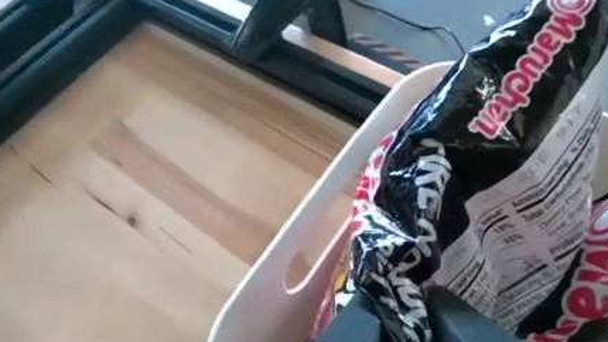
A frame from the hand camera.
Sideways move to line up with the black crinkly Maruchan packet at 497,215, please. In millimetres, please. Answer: Right 20 mm
